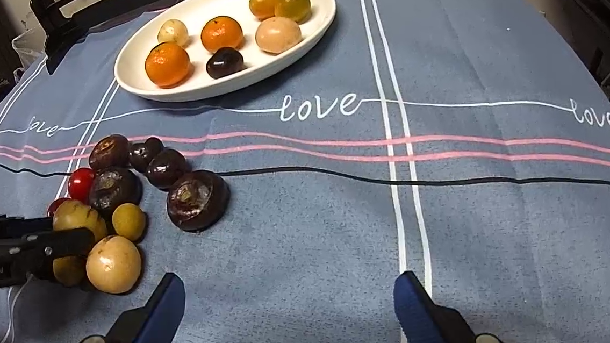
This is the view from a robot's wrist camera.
How wide is the dark fruit @ (198,199) where the fingers would close on it? About 44 mm
Say which is more distant from the camera: the dark fruit @ (198,199) or the white plate. The white plate
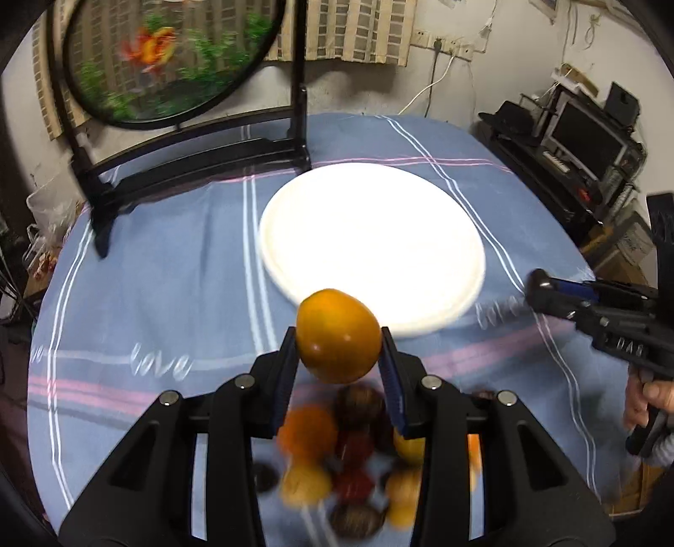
How wide is the yellow-brown round fruit @ (338,335) where the fingers would close on it? About 36 mm
Say which is more distant from the camera: the yellow-brown round fruit @ (338,335) or the black stand @ (167,179). The black stand
